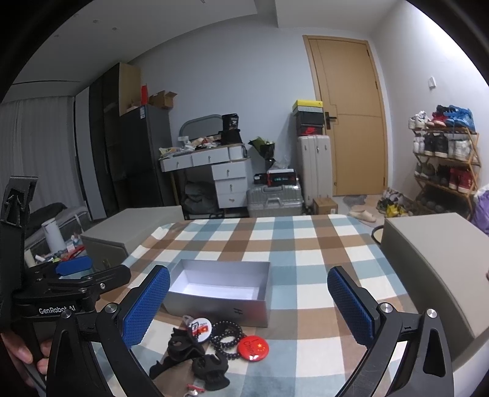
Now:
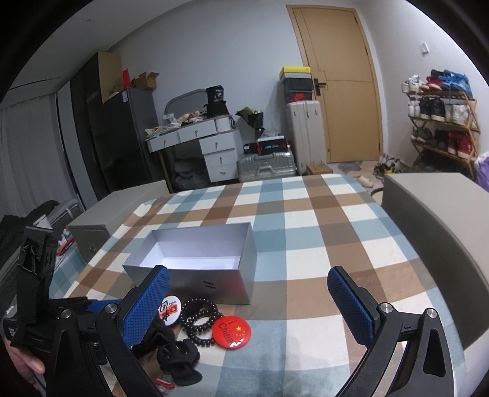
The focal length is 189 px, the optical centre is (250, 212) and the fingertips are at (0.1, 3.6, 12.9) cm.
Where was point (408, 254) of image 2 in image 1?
[398, 291]
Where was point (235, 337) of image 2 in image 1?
[257, 352]
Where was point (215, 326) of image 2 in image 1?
[240, 343]
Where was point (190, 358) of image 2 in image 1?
[223, 368]
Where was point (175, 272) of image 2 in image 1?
[204, 298]
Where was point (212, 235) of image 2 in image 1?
[235, 269]
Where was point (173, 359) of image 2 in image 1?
[208, 368]
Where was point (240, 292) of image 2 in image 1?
[260, 317]
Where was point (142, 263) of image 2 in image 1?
[171, 287]
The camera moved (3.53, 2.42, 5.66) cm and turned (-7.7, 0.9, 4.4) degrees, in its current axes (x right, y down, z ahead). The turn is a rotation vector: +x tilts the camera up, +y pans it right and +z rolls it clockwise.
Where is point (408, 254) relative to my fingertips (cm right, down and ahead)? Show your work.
In image 1: (398, 291)
Lens distortion: too large to triangulate
Depth by eye ≈ 20.9 cm
Right of the camera ≈ 24.5 cm
Down from the camera ≈ 6.5 cm
Offset = (right, down, depth) − fingertips = (24.5, 6.5, 20.9) − (0.1, 3.6, 12.9) = (24.4, 2.9, 8.0) cm
Between the fingers? no
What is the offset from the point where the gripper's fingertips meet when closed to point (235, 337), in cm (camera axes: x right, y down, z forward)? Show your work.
In image 1: (257, 352)
Lens distortion: too large to triangulate
Depth by eye ≈ 16.8 cm
Right of the camera ≈ -1.6 cm
Down from the camera ≈ 13.3 cm
Offset = (right, down, depth) − fingertips = (-1.6, 13.3, 16.8) − (0.1, 3.6, 12.9) = (-1.7, 9.7, 3.9) cm
Between the fingers? no
